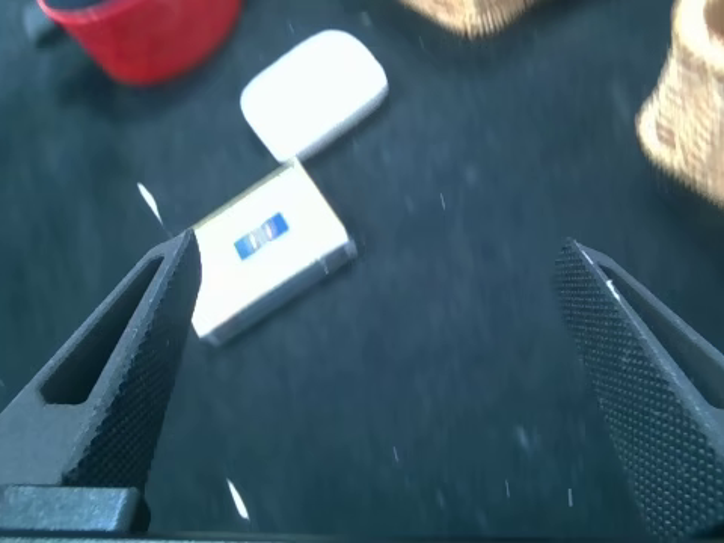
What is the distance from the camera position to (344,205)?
0.290m

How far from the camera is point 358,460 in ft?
0.749

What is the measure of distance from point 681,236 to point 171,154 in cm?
31.5

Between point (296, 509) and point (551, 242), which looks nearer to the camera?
point (296, 509)

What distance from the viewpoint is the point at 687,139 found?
229 millimetres

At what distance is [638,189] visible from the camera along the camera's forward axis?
0.247 meters

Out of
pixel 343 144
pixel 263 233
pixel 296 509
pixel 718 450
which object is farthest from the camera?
pixel 343 144

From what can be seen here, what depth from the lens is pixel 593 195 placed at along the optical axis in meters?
0.251

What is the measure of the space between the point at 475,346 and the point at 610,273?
13.1 cm

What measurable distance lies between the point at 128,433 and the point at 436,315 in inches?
7.13

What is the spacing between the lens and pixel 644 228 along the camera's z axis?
0.238m

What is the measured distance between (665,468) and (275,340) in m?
0.207

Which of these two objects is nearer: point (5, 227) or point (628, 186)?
point (628, 186)

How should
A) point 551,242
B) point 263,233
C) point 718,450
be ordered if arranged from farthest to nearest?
1. point 263,233
2. point 551,242
3. point 718,450

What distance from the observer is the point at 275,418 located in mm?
248

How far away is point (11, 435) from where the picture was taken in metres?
0.071

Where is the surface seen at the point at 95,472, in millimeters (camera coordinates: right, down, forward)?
(-41, 31, 72)

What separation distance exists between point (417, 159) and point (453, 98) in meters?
0.047

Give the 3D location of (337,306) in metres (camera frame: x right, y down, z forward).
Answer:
(-0.014, 0.019, 0.264)

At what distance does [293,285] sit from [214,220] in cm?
6.6

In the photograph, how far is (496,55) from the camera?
1.004 feet

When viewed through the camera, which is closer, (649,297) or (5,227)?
(649,297)

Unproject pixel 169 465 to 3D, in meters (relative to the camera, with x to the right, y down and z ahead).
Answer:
(-0.102, 0.103, 0.253)
